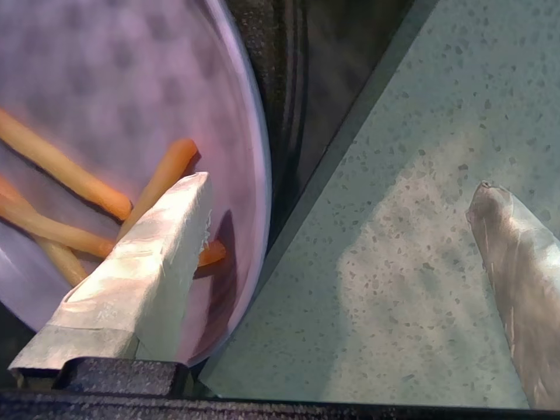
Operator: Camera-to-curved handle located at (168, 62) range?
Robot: This photo doesn't show any curved handle.
